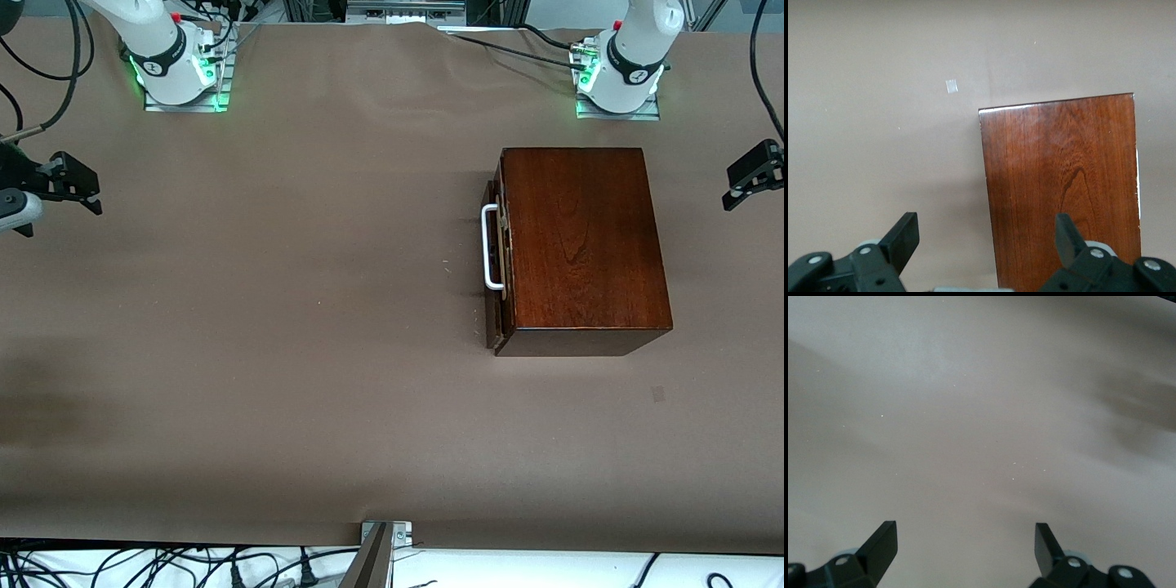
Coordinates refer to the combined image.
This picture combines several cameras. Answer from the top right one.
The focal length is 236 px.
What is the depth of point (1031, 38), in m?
0.569
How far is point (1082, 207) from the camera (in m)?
0.397
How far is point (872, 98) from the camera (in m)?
0.575
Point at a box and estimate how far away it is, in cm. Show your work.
Position in the image: (1063, 188)
Opposite edges: (988, 202), (1137, 185)
Apparent span = √((1137 − 988)² + (202 − 185)²) = 150 px
True span ≈ 25.4 cm
Depth = focal length × true span / apparent span = 236 × 25.4 / 150 = 40.0 cm
